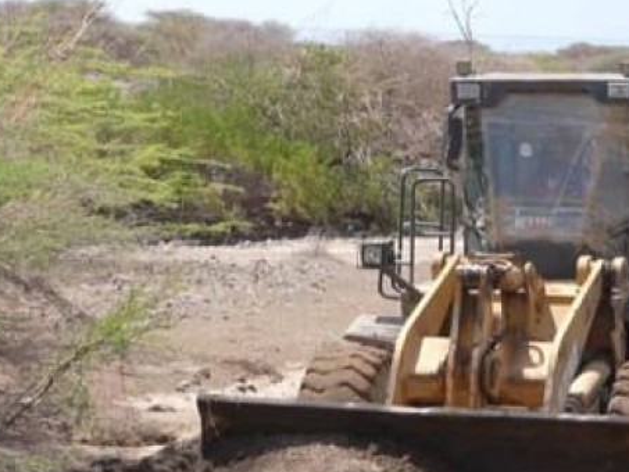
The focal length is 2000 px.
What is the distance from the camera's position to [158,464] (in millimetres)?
12049

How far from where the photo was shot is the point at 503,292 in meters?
10.5

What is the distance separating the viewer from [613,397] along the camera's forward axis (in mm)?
10211

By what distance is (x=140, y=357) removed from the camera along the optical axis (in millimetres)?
15752

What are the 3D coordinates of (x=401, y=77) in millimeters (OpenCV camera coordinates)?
(1442, -2617, 33023)

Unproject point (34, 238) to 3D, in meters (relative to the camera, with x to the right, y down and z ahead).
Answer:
(-1.60, 0.01, 11.42)

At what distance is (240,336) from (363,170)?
11342 millimetres

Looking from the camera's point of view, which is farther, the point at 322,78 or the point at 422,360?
the point at 322,78

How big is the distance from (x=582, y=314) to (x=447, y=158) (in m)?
1.45

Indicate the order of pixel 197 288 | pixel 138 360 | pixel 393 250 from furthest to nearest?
1. pixel 197 288
2. pixel 138 360
3. pixel 393 250

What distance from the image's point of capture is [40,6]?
76.9 feet

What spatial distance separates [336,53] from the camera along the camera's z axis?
30.8m

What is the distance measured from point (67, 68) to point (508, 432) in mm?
8551

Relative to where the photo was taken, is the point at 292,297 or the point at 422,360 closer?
the point at 422,360

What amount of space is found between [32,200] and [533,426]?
141 inches

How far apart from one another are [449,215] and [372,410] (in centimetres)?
233

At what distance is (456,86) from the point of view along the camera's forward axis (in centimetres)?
1134

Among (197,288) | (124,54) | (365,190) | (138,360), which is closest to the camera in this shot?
(138,360)

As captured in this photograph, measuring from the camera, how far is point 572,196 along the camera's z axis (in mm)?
11358

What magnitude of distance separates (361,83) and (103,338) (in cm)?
2014

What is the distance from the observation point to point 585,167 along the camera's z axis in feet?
37.3

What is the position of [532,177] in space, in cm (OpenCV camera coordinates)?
(124, -34, 1140)
